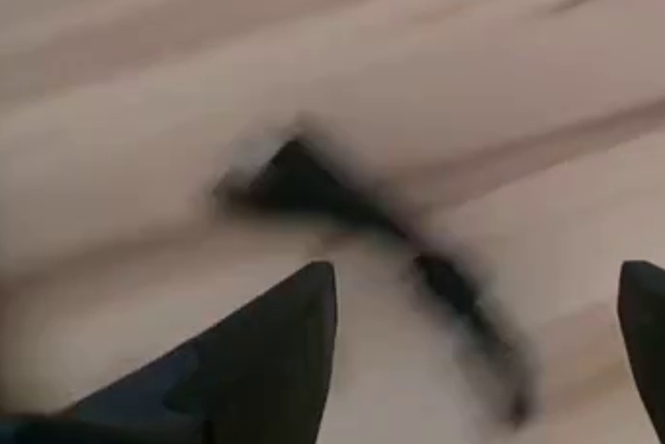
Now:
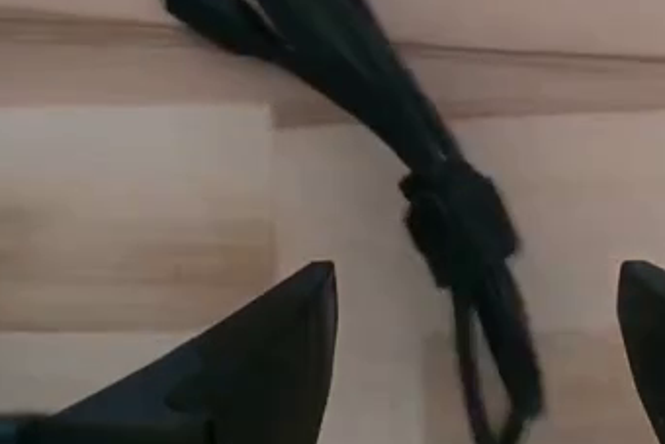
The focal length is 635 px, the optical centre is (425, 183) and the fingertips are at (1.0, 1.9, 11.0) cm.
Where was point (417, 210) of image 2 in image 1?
[436, 276]
